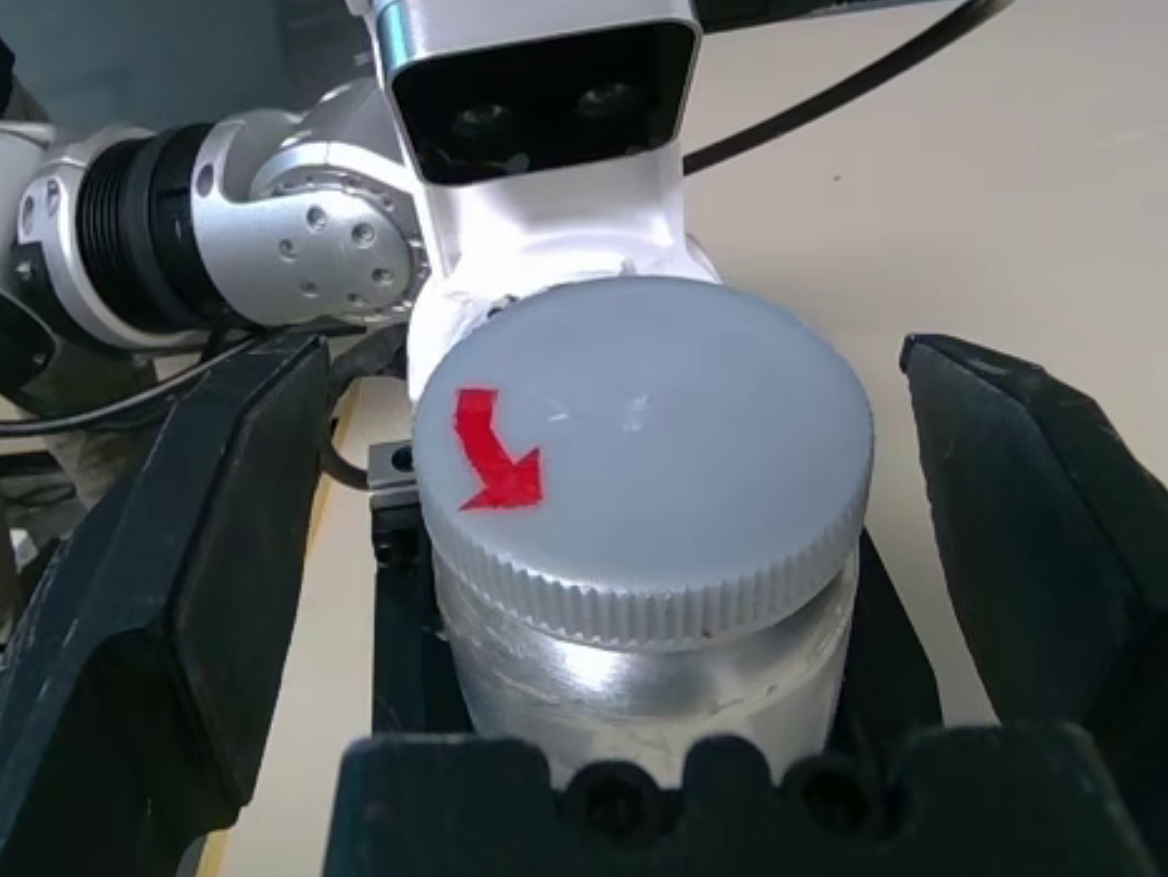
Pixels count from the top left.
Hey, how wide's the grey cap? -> About 47 mm.
